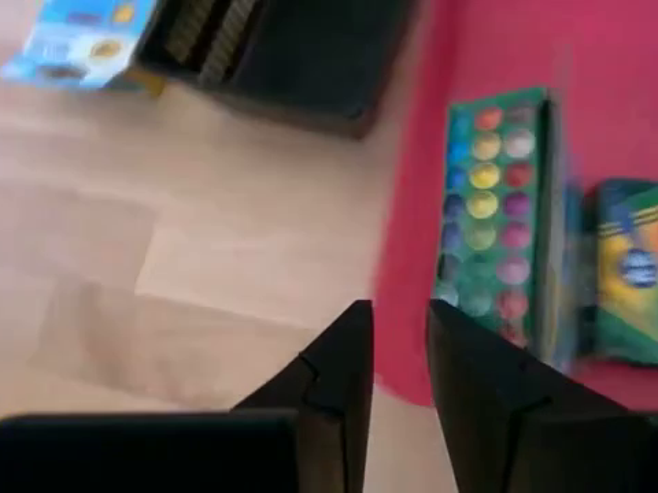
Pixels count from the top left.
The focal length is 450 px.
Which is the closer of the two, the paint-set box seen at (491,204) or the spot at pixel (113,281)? the paint-set box seen at (491,204)
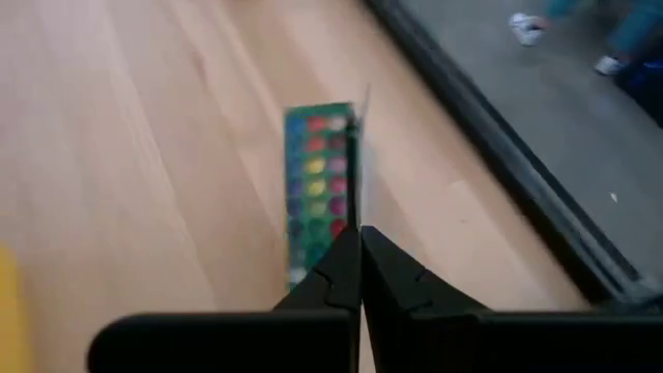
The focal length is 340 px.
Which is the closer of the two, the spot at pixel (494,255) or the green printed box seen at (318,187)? the green printed box seen at (318,187)
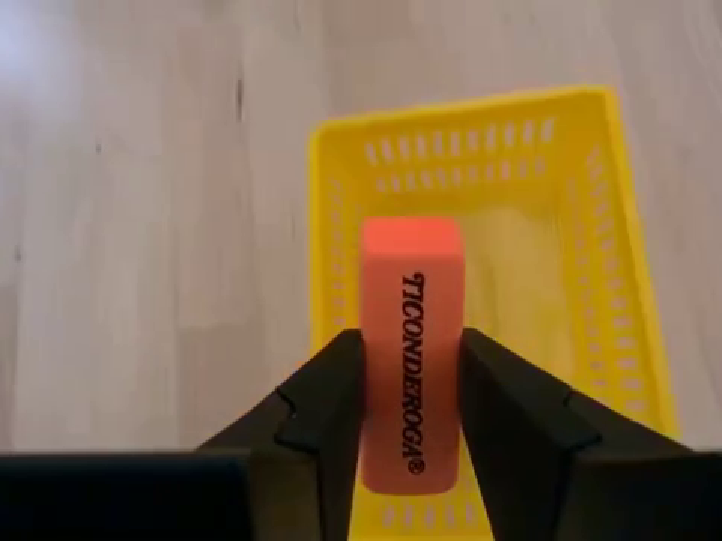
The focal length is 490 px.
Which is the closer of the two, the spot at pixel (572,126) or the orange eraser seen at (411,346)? the orange eraser seen at (411,346)
